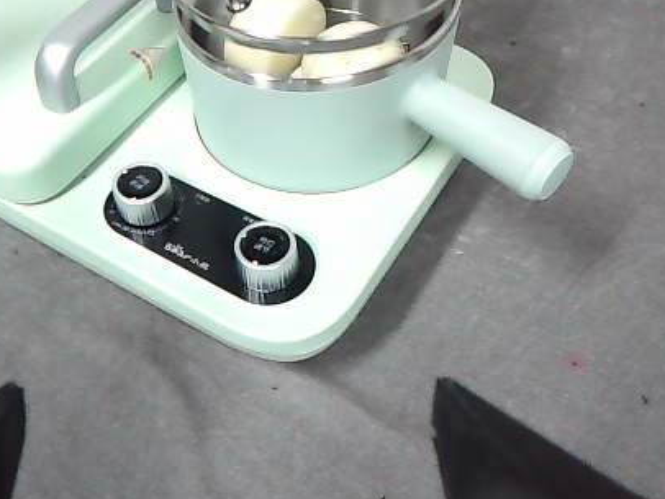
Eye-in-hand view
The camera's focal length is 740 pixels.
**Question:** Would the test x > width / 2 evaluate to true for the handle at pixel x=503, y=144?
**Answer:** yes

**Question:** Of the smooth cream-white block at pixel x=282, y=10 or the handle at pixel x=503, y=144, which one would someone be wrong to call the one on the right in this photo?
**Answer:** the smooth cream-white block

